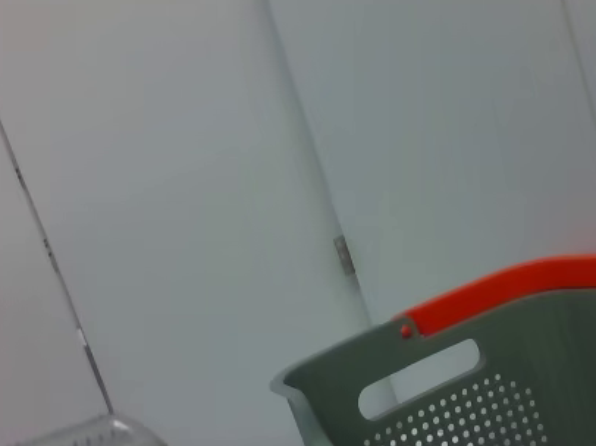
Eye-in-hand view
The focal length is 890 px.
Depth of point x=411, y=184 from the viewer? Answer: about 84.6 centimetres
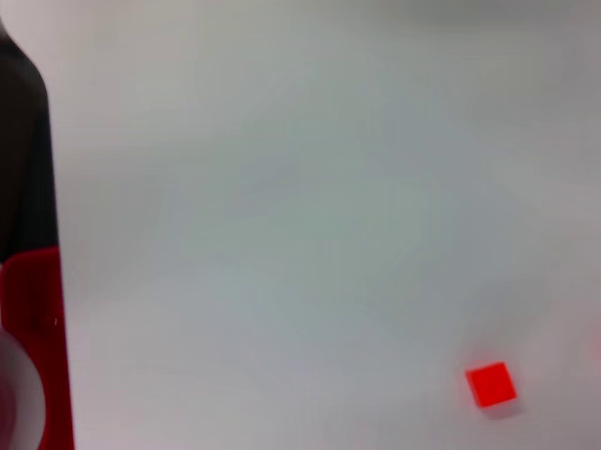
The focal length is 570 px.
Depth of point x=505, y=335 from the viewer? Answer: about 26.5 centimetres
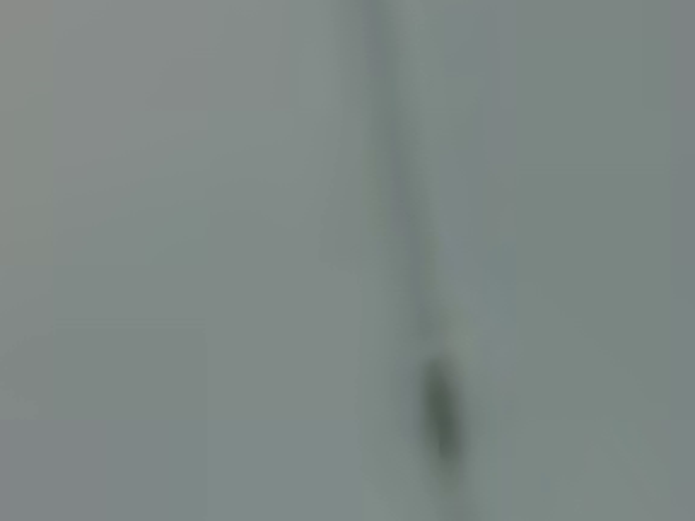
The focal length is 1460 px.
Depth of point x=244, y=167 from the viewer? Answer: about 68.6 centimetres
